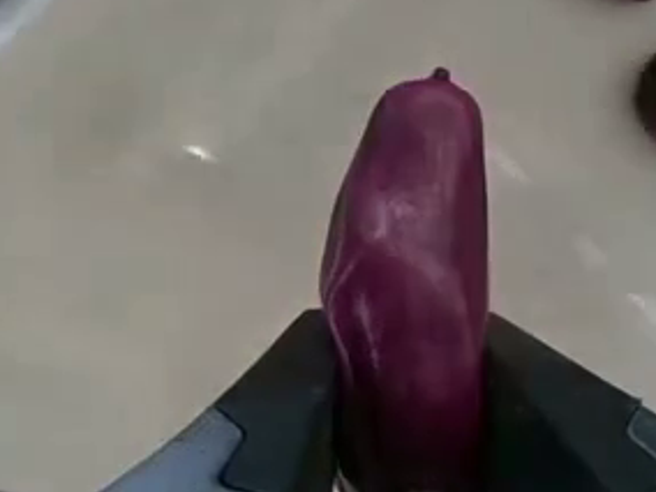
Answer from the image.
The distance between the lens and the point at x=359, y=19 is 15.7 cm.
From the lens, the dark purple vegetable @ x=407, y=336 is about 8.6 cm away.
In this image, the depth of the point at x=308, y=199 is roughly 16.3 cm.
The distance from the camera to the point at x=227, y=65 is 15.7 cm.
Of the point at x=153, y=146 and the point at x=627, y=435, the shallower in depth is the point at x=627, y=435.
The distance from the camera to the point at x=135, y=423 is 17.2 cm.
